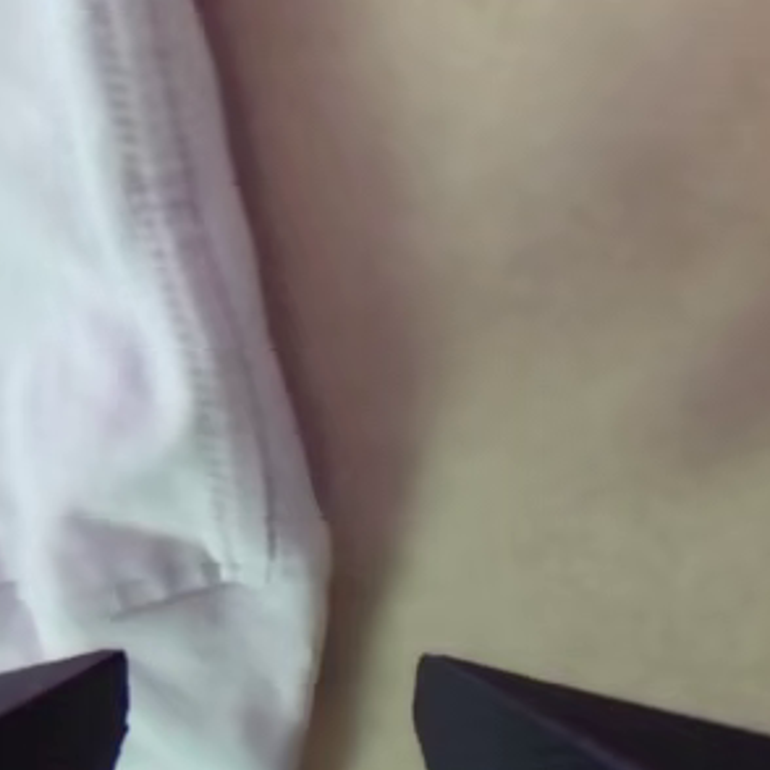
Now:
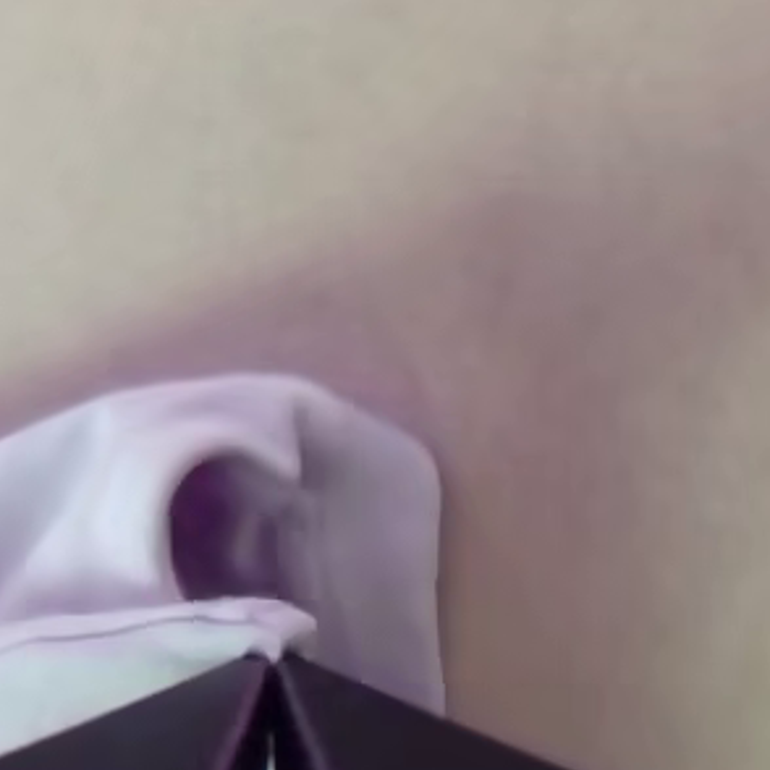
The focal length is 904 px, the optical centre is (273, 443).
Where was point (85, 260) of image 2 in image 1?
out of view
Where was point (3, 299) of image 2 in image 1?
out of view
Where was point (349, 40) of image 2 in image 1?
out of view
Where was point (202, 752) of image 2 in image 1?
on the gripper
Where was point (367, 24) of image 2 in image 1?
out of view
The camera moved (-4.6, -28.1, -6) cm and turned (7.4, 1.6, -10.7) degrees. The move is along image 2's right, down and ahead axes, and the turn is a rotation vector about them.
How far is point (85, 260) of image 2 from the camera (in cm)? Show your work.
Same point in image 1: out of view, so can't triangulate
Depth ≈ 17.6 cm
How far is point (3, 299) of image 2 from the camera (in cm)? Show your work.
Same point in image 1: out of view, so can't triangulate
Depth ≈ 18.3 cm
